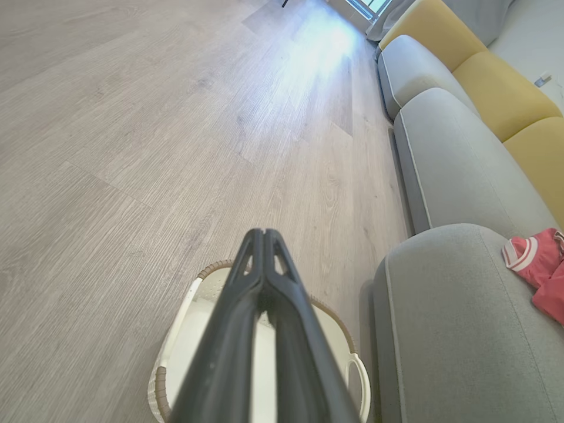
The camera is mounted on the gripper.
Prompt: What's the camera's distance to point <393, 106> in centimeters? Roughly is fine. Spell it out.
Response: One hundred eighty-one centimetres.

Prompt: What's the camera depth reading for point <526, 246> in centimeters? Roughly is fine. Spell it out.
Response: Fifty-five centimetres.

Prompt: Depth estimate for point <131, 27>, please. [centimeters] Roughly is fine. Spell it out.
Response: Eighty-seven centimetres.

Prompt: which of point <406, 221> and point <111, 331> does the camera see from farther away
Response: Point <406, 221>.

